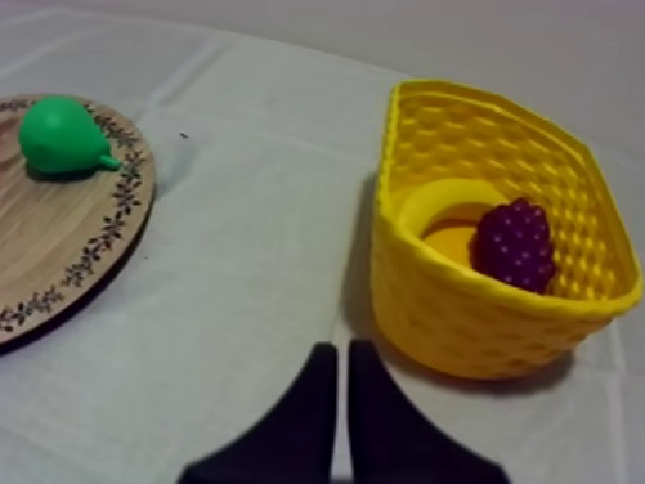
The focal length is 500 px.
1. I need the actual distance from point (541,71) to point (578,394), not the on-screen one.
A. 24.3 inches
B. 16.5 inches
B
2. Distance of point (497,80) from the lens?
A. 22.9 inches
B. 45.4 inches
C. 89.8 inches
A
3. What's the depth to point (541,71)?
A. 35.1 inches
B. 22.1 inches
B
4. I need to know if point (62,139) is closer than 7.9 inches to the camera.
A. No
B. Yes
A
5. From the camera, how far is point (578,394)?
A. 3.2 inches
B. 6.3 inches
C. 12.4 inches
C
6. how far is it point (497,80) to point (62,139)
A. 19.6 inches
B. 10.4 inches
A
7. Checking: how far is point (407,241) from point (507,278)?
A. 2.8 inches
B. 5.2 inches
B
